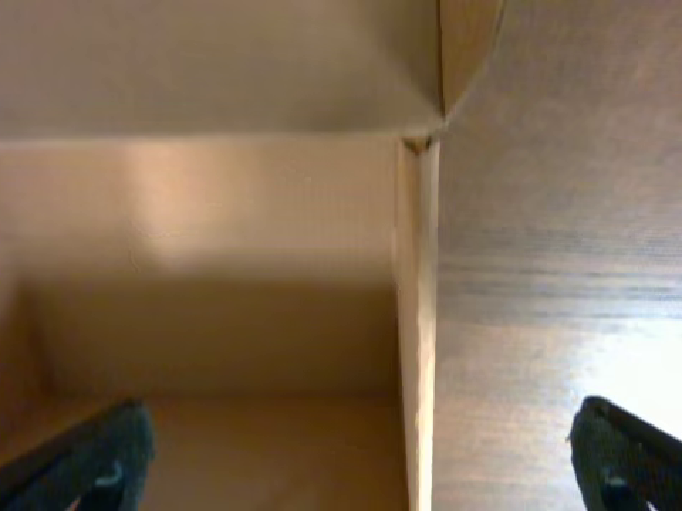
Input: how far between the spot at pixel (537, 27) and the spot at pixel (632, 435)
Report lengths in millimetres.
Output: About 162 mm
Input: Report the depth value at the spot at pixel (104, 416). Report lengths in millimetres.
Output: About 84 mm
Input: Looking at this photo, is the spot at pixel (632, 435) farther from the camera than the spot at pixel (446, 144)?
Output: No
Input: The spot at pixel (216, 195) or the spot at pixel (537, 27), which one's closer?
Output: The spot at pixel (537, 27)
Input: 90 mm — is the spot at pixel (363, 450) closer than that to the camera?
Output: No
